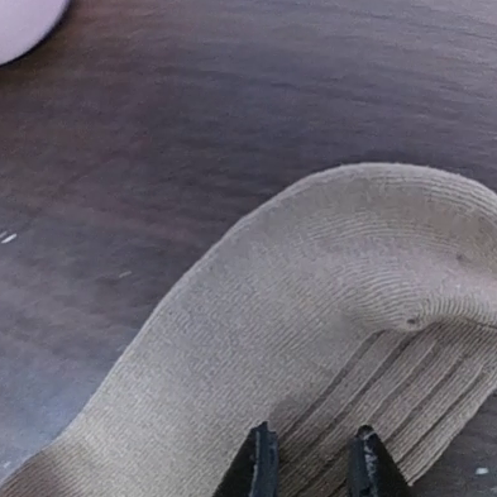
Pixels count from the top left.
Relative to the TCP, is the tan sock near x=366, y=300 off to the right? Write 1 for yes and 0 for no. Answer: 1
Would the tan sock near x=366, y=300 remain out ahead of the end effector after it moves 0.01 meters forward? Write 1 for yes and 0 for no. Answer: 1
